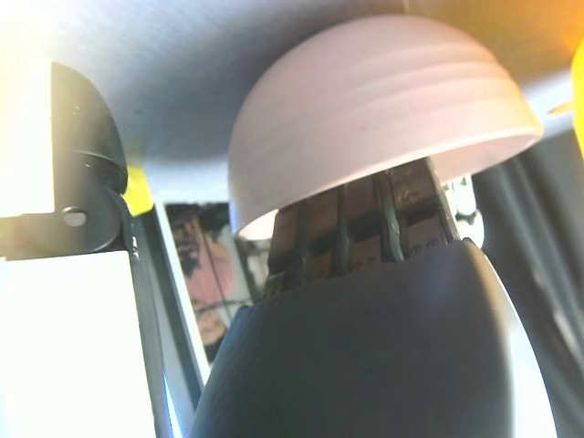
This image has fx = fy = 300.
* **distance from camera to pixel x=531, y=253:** 0.740 m
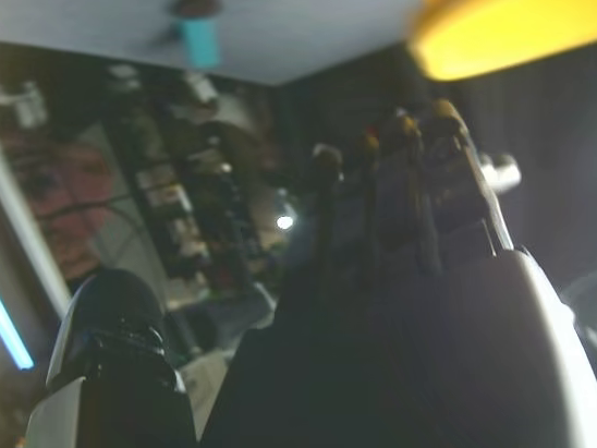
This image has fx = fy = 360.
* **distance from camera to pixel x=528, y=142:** 0.728 m
